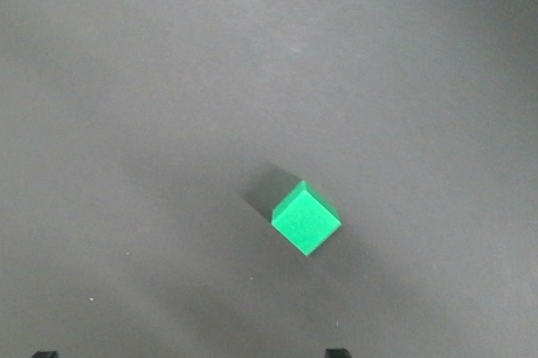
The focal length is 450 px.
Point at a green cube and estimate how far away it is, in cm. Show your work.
Position in the image: (305, 218)
Edge pixels: (287, 237), (324, 199)
Size in pixels = √((324 − 287)² + (237 − 199)²) = 53 px
Real size ≈ 3.8 cm
Distance from the camera = focal length × real size ÷ size in pixels = 450 × 3.8 ÷ 53 = 32.3 cm
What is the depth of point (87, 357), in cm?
41.5
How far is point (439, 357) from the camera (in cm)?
37.1
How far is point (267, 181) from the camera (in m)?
0.350
